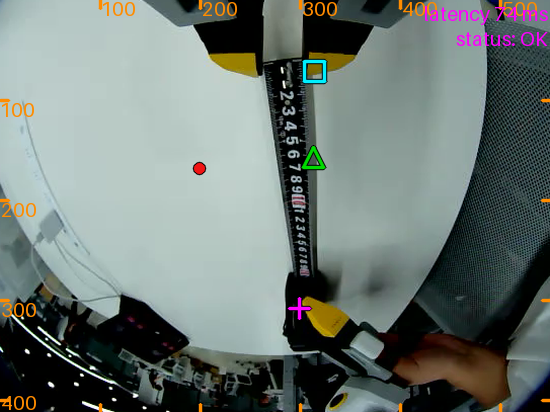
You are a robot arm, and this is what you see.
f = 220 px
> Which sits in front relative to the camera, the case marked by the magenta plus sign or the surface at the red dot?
The surface at the red dot, I think.
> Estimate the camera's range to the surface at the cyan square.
Roughly 3.5 in.
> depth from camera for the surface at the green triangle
Somewhere near 6.0 in.
